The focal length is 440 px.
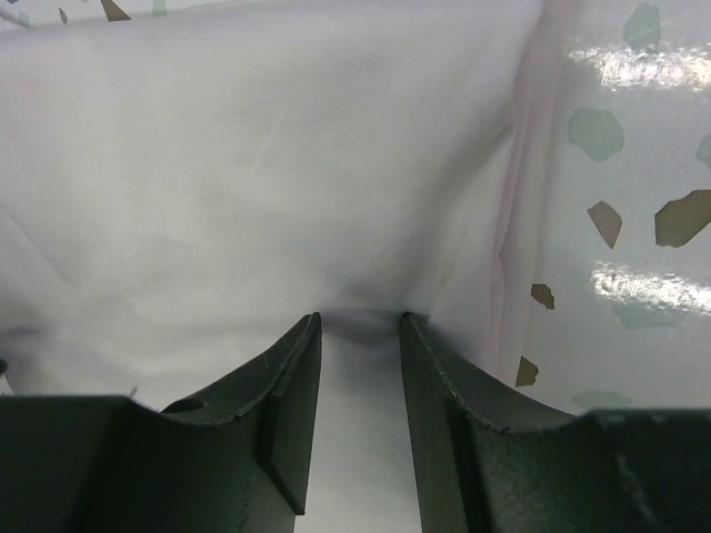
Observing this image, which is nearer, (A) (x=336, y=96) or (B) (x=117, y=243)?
(A) (x=336, y=96)

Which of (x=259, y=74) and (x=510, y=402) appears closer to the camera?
(x=510, y=402)

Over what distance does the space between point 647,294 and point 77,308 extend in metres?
0.227

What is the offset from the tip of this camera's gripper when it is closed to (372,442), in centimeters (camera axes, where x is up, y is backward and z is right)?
(-4.8, -2.0, 0.5)

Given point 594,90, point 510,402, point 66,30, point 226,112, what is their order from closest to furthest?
point 510,402
point 594,90
point 226,112
point 66,30

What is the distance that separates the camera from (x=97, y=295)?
18.9 cm

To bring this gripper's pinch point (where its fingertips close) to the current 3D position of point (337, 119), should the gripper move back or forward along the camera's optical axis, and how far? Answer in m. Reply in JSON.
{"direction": "back", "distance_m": 0.021}

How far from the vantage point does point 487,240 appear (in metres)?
0.132

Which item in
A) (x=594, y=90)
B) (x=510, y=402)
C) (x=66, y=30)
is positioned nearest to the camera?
(x=510, y=402)

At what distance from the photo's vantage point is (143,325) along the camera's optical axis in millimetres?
185

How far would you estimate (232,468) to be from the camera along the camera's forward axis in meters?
0.053

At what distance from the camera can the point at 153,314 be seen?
0.590 ft

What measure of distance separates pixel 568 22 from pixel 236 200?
0.360 feet

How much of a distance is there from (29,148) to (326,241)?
0.440 feet

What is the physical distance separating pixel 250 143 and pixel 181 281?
6.2cm

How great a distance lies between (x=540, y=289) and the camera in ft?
0.448

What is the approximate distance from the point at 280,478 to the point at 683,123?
0.127 meters

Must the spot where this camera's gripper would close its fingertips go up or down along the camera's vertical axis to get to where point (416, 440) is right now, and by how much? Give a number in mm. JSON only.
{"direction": "down", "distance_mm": 26}

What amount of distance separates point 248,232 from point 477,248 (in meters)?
0.076

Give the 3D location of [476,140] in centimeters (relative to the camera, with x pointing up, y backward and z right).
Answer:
(3.7, -12.1, 3.1)

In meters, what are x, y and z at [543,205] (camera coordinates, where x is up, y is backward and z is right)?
(0.020, -0.128, 0.053)

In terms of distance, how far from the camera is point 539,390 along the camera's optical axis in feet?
0.484

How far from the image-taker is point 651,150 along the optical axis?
0.115 metres

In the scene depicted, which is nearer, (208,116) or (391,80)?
(391,80)

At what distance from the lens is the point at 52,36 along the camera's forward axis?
162mm

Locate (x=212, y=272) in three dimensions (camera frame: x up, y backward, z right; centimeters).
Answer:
(0.0, -15.9, -5.5)

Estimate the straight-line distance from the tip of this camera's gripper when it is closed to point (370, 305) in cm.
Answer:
0.8
